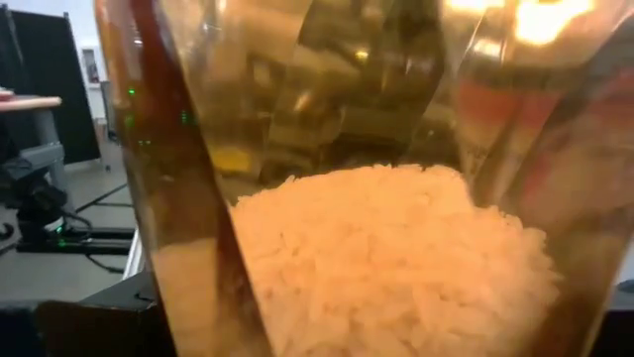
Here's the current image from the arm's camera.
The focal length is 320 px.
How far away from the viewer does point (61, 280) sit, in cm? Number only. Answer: 52.5
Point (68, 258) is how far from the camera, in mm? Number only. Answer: 583
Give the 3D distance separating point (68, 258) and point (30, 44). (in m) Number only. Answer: 2.924
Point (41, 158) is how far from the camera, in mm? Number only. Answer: 1771
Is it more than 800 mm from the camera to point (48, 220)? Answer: no
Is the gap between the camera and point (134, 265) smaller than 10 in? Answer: no
